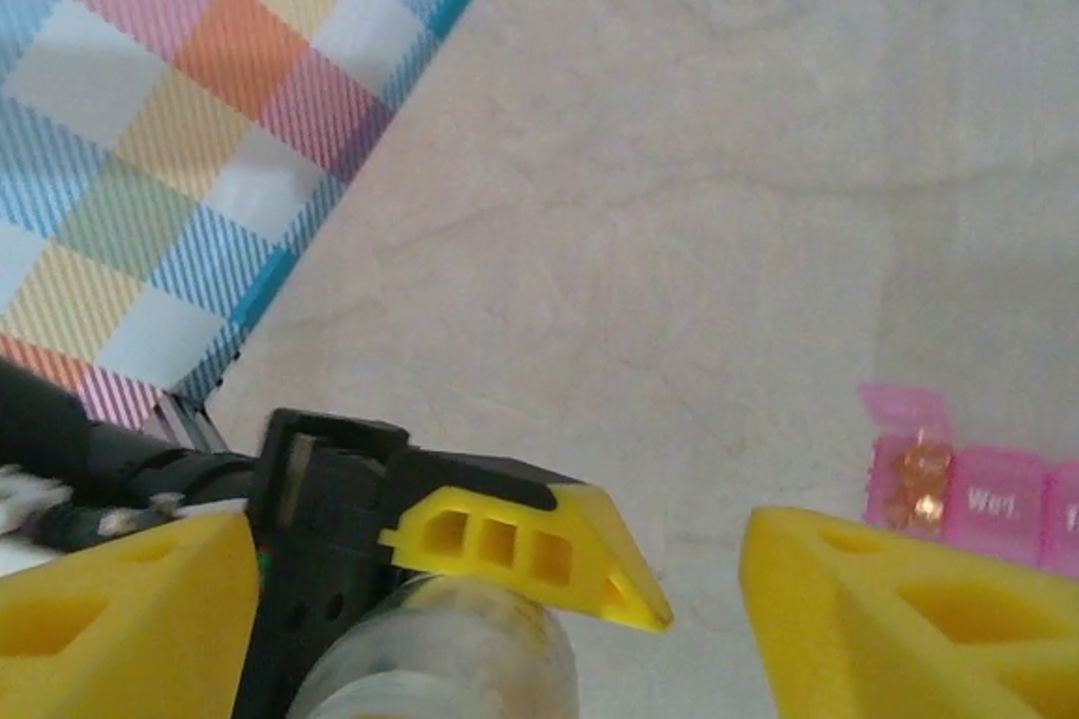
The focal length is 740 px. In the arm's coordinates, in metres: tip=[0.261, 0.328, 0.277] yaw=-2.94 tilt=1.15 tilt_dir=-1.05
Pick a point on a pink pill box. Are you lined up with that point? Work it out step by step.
Pink pill box: pixel (1001, 489)
Where the gripper would land if lowered vertically: (911, 682)
Offset right in the picture ≈ 0.051 m
Offset up in the picture ≈ 0.057 m
Picture right, in the arm's axes = (cos(yaw), sin(yaw)) = (cos(-2.94), sin(-2.94)) = (-0.980, -0.200)
Picture up, in the arm's axes = (-sin(yaw), cos(yaw)) = (0.200, -0.980)
Move = offset right · picture right + offset up · picture up = 0.051 · (-0.980, -0.200) + 0.057 · (0.200, -0.980) = (-0.039, -0.066) m
New position = tip + move = (0.261, 0.328) + (-0.039, -0.066) = (0.222, 0.262) m
Length of the move = √((-0.039)² + (-0.066)²) = 0.077 m
Lined up (within 0.02 m)? 0.077 ≥ 0.02, so no
